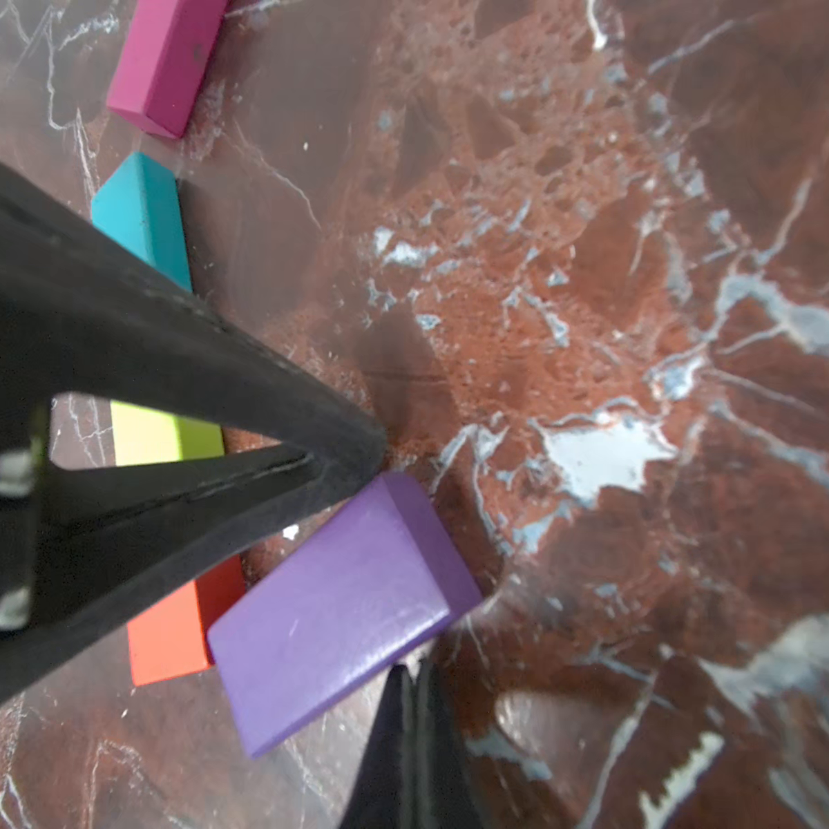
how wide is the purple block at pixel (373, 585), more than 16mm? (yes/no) Yes
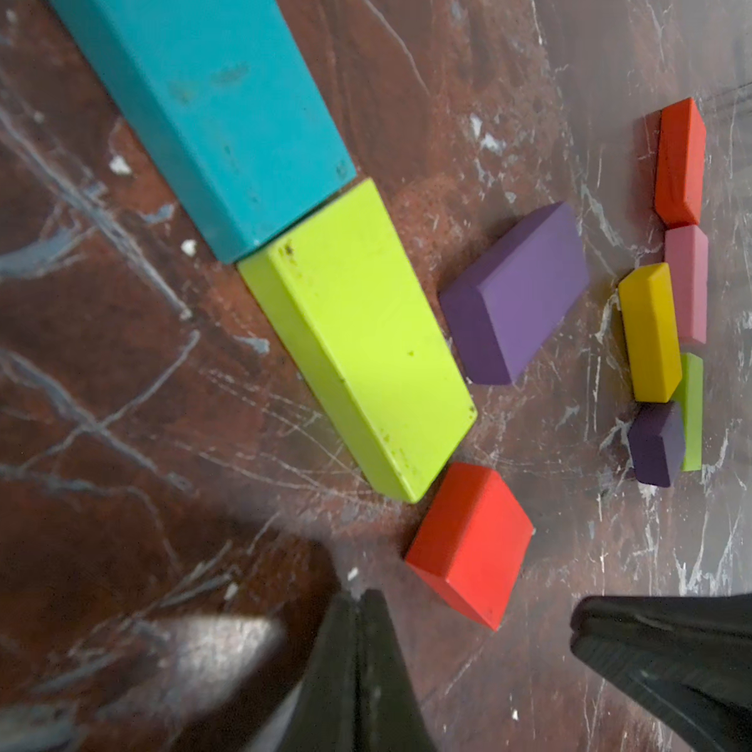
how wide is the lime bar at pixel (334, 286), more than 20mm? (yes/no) Yes
